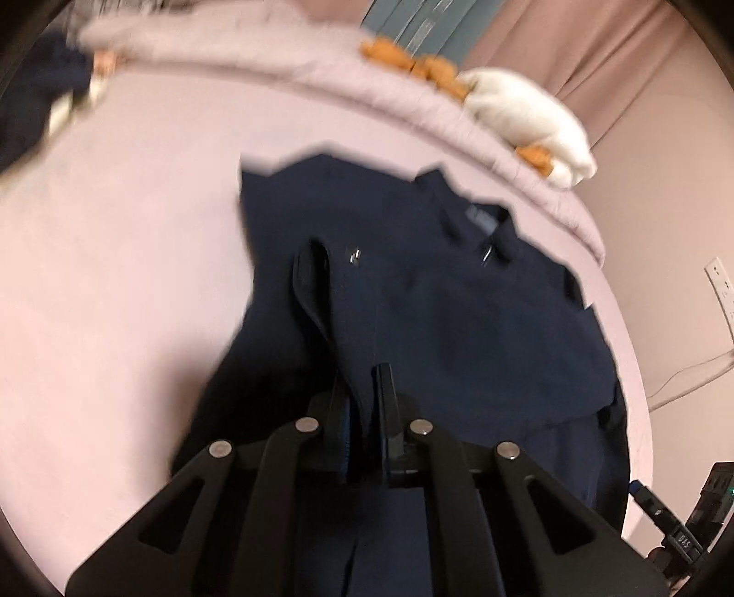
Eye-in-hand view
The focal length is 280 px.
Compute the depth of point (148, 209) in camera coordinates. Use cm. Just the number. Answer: 17
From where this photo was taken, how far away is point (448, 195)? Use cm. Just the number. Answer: 32
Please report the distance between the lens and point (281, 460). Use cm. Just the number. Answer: 6
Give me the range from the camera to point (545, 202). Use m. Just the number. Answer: 0.58
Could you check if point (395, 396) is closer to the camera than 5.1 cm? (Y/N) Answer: N
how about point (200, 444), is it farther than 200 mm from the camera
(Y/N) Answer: N
